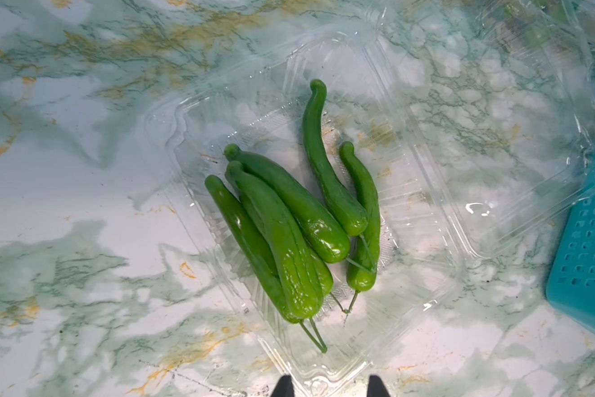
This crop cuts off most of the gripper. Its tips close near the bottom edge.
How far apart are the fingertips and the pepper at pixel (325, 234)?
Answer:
approx. 10.4 cm
